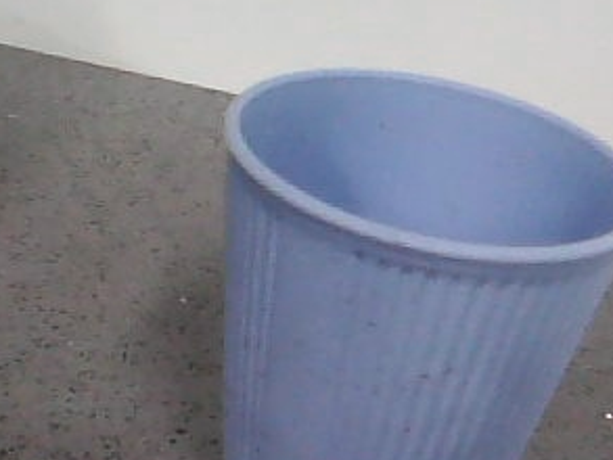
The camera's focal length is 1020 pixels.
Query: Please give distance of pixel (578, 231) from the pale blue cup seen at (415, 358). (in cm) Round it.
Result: Roughly 5 cm.
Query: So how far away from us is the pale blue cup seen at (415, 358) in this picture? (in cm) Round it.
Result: The pale blue cup seen at (415, 358) sits about 17 cm away.
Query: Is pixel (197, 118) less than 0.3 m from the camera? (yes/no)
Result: No
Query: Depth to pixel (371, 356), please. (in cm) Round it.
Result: Looks like 17 cm.
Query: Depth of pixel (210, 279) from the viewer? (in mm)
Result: Depth: 342 mm.
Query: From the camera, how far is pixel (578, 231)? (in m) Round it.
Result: Estimated at 0.20 m.
